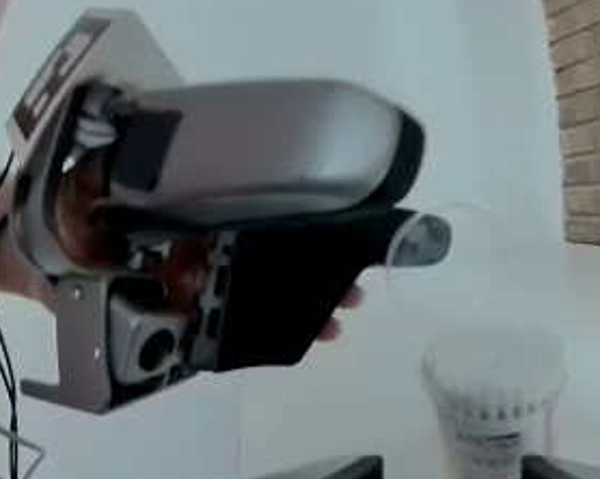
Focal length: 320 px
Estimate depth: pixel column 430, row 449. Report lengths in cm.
about 14.4 centimeters
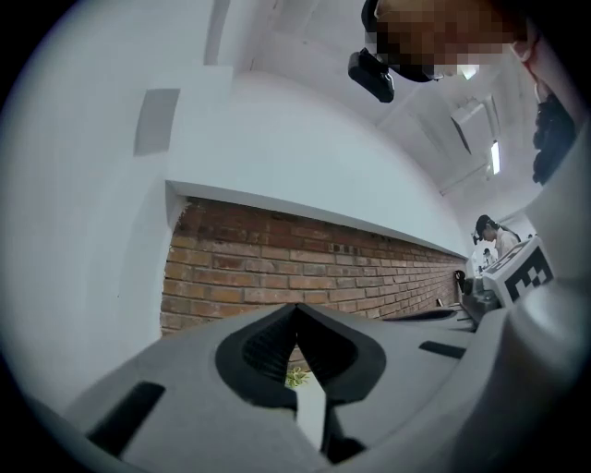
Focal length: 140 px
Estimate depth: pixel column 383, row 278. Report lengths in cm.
about 76.2 centimeters
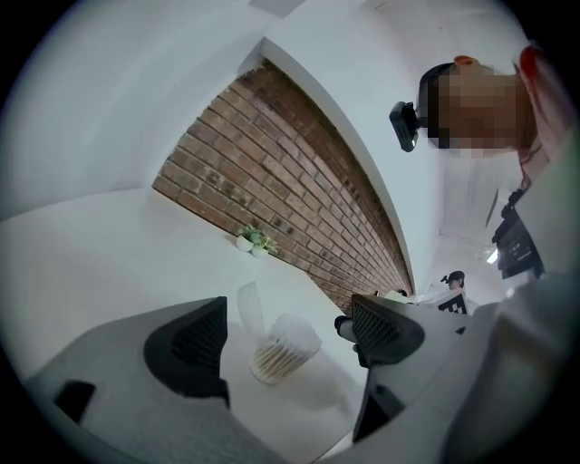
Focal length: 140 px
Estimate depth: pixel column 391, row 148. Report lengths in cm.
about 59.5 centimeters
